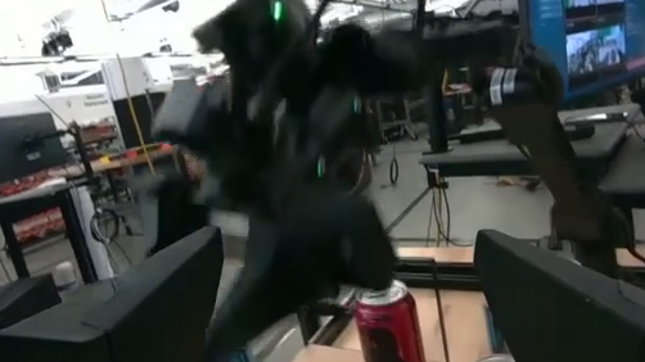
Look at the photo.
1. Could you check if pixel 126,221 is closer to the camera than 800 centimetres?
Yep.
